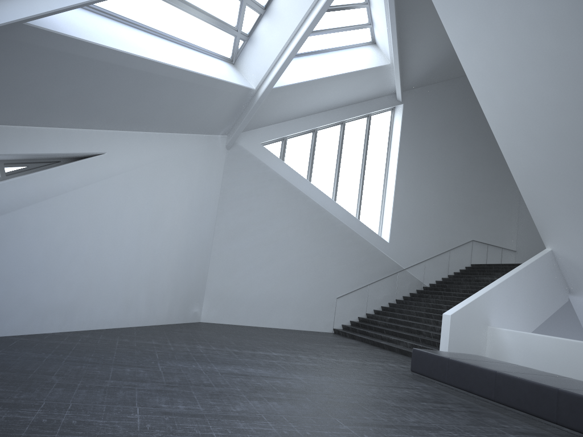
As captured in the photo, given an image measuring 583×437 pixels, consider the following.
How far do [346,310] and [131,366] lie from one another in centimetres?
1261

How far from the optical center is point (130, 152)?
11.4 m

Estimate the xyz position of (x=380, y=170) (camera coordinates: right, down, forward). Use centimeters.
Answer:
(368, -197, 2096)

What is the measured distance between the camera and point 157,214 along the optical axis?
12590 mm

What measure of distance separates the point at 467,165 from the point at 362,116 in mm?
6114

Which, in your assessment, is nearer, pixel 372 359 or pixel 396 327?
pixel 372 359

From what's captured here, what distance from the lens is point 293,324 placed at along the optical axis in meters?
17.5

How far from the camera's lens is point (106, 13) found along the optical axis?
9.34m

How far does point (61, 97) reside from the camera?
28.5 ft

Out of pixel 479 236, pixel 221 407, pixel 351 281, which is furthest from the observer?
pixel 479 236

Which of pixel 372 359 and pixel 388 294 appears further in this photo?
pixel 388 294

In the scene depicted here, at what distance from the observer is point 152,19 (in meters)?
10.6

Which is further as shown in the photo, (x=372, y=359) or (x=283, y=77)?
(x=283, y=77)

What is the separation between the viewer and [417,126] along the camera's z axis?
21.5m

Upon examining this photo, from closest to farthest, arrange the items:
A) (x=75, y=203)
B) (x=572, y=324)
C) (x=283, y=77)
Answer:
(x=75, y=203)
(x=283, y=77)
(x=572, y=324)

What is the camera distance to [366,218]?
20433 mm

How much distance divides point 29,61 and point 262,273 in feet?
35.3

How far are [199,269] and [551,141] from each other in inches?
401

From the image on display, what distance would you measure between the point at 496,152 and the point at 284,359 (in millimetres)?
18743

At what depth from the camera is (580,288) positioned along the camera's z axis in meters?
16.4

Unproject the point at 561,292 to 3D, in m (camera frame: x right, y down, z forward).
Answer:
(8.90, 2.43, 16.63)

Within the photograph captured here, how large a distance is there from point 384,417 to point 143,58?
24.5 ft

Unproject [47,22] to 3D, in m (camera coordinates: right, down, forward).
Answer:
(-3.55, -2.85, 7.34)
